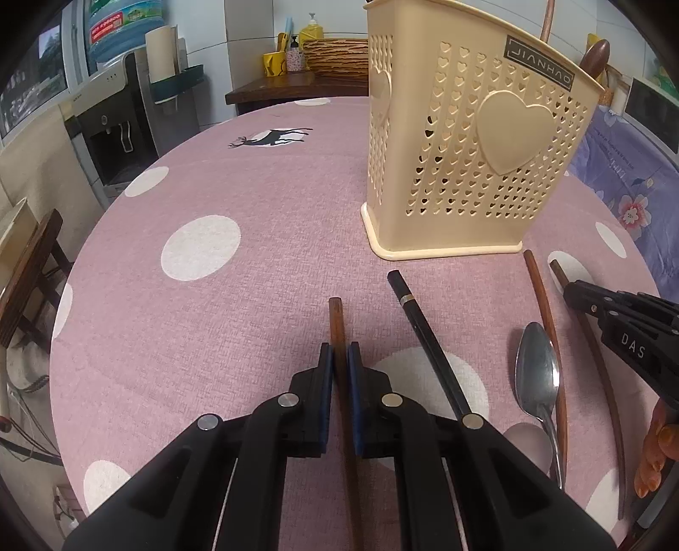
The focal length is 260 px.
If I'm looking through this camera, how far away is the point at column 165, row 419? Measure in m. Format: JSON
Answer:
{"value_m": 0.103}
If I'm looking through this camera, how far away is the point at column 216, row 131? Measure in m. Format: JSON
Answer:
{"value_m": 0.337}
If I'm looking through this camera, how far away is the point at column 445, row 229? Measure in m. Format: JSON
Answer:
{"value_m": 0.155}
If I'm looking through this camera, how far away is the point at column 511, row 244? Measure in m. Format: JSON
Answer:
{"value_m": 0.175}
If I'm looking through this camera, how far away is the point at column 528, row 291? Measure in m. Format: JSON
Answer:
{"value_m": 0.157}
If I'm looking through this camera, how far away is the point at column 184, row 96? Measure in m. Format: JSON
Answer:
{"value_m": 0.564}
